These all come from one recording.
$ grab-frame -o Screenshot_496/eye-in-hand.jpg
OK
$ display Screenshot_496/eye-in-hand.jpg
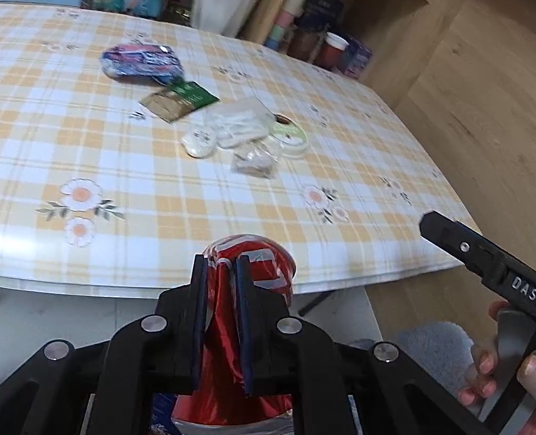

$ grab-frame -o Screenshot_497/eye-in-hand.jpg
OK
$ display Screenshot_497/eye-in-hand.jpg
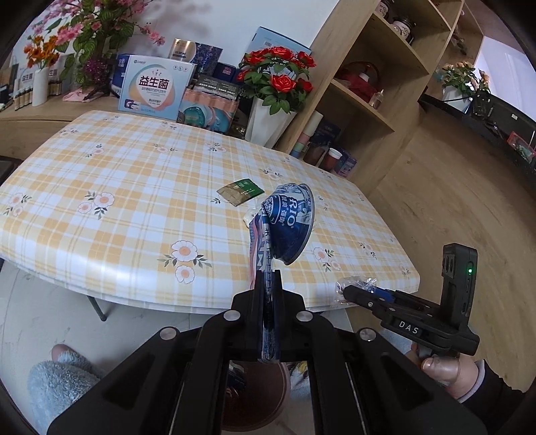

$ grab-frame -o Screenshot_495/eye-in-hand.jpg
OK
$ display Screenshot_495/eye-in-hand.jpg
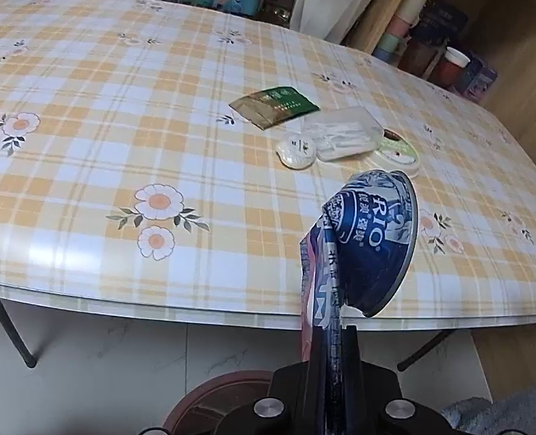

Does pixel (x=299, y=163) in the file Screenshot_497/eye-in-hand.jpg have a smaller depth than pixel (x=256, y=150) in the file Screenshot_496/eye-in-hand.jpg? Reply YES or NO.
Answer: NO
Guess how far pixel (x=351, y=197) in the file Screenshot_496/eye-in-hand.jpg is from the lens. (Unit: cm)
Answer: 42.9
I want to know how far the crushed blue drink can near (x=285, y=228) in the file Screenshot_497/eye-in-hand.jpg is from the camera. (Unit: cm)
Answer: 12.9
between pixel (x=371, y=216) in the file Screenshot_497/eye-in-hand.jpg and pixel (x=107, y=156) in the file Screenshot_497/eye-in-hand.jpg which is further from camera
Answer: pixel (x=371, y=216) in the file Screenshot_497/eye-in-hand.jpg
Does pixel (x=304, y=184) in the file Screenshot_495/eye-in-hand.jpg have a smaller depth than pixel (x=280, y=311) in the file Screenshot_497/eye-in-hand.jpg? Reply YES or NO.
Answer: NO
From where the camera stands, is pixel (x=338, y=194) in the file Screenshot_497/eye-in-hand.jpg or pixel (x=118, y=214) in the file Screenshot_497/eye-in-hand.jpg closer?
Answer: pixel (x=118, y=214) in the file Screenshot_497/eye-in-hand.jpg
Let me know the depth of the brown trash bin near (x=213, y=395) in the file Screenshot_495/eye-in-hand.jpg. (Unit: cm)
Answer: 42.7
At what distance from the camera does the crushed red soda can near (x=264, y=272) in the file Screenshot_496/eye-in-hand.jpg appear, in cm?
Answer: 13.6
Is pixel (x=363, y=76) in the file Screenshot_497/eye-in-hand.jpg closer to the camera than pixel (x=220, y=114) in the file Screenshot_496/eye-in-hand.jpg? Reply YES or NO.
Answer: NO
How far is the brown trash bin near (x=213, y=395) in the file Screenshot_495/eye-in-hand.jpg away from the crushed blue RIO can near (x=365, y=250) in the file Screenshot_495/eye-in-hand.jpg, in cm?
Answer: 38.4
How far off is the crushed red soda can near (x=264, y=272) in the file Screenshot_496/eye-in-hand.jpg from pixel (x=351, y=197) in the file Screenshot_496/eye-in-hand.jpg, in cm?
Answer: 31.9
